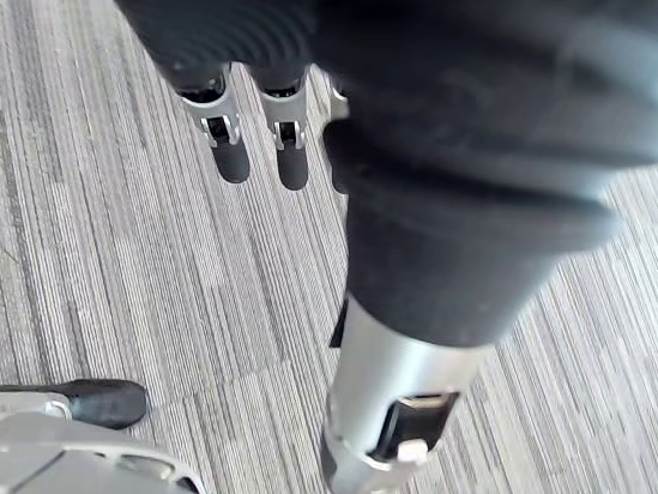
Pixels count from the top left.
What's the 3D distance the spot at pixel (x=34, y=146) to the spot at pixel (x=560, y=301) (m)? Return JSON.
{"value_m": 1.298}
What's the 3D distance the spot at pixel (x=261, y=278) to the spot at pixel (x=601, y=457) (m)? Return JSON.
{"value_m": 1.099}
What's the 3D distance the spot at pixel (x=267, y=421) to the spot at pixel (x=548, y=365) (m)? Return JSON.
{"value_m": 0.805}
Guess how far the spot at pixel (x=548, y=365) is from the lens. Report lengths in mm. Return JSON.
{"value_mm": 990}
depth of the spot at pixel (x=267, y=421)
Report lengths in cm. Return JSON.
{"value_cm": 60.1}
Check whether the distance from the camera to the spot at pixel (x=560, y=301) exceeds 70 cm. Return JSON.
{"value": true}
